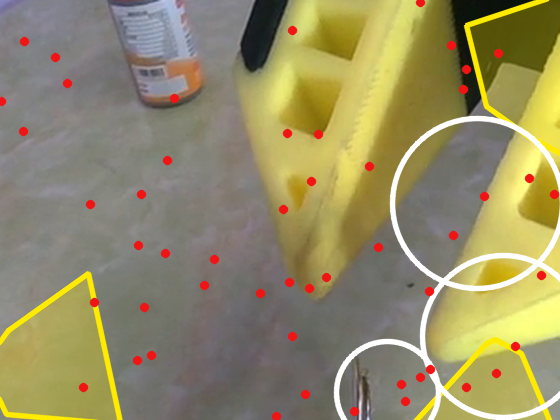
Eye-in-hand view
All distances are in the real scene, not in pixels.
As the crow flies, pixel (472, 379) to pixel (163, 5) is 34 cm.
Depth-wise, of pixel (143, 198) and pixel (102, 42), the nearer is pixel (143, 198).
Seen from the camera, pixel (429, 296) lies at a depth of 33 cm.
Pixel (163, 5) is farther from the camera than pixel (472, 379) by 20 cm.
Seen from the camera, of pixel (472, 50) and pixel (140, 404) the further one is pixel (140, 404).
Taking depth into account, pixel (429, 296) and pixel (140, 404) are 15 cm apart.
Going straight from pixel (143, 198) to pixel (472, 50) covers 33 cm.
